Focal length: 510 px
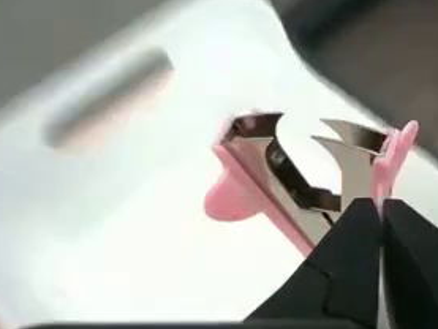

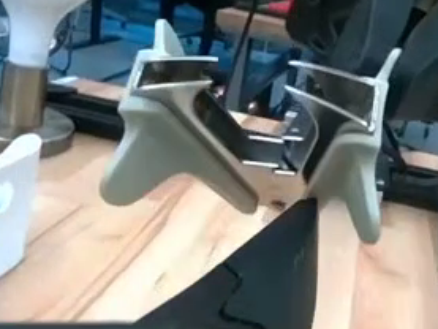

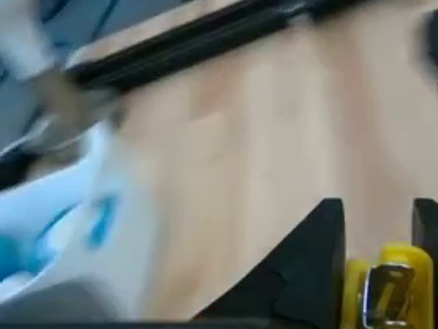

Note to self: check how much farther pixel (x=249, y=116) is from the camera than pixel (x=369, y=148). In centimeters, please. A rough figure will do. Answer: Approx. 10 centimetres.
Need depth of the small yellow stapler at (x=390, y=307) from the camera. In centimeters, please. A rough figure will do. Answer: Approx. 8 centimetres.
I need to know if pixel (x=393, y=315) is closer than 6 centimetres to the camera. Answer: Nope.
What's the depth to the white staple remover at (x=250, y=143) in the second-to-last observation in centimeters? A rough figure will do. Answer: Approx. 10 centimetres.
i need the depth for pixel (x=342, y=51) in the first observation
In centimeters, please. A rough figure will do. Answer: Approx. 29 centimetres.
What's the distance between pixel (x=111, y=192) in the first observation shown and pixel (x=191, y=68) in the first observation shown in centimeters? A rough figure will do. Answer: Approx. 6 centimetres.
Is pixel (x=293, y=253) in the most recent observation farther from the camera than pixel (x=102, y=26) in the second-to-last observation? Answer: Nope.
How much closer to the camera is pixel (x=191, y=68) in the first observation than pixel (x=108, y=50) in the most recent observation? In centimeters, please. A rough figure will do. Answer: 48 centimetres.
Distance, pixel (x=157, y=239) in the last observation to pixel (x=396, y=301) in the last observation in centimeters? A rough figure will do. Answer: Approx. 31 centimetres.
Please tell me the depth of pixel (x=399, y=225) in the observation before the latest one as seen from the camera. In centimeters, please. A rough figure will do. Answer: Approx. 46 centimetres.
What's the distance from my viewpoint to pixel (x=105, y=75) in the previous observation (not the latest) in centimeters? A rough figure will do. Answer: Approx. 356 centimetres.
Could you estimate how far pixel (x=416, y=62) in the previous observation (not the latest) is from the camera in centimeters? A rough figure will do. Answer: Approx. 9 centimetres.
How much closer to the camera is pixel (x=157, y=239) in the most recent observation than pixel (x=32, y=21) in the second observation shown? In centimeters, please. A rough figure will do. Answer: 11 centimetres.
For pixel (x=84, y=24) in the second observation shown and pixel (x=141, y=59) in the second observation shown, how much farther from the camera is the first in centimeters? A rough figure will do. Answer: Approx. 417 centimetres.
